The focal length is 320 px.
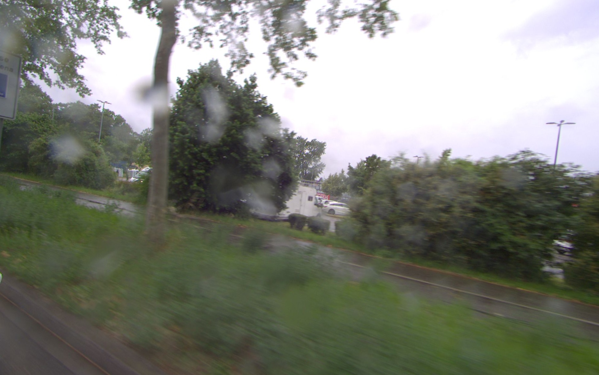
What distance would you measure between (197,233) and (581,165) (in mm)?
10150

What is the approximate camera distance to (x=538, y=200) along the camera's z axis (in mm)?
8364

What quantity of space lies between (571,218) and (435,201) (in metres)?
4.32

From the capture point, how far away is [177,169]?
13.9m

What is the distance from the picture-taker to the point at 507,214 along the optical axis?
8488 millimetres

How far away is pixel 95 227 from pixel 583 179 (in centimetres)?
1161

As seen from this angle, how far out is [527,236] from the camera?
8.13 meters

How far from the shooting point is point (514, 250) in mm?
7943

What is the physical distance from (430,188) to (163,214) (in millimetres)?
7156

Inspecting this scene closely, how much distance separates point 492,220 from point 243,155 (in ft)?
31.8

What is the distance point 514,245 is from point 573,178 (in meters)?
2.63

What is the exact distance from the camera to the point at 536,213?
8.50 meters

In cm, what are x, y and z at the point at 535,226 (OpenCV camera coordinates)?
(622, 98, 837)

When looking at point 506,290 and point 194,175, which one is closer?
point 506,290

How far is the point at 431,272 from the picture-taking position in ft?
26.6

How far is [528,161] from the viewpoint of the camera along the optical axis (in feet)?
30.8

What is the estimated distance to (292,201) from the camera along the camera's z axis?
68.6 feet

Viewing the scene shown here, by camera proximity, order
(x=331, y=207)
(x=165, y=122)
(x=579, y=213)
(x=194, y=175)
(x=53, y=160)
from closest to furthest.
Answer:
(x=165, y=122), (x=579, y=213), (x=194, y=175), (x=53, y=160), (x=331, y=207)

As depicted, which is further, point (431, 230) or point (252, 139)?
point (252, 139)

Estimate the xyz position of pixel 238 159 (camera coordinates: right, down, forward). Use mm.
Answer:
(-2564, -1153, 13510)

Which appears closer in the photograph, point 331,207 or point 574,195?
point 574,195

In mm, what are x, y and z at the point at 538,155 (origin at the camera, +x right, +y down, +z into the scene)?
(6772, -865, 9036)

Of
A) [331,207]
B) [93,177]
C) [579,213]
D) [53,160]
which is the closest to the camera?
[579,213]
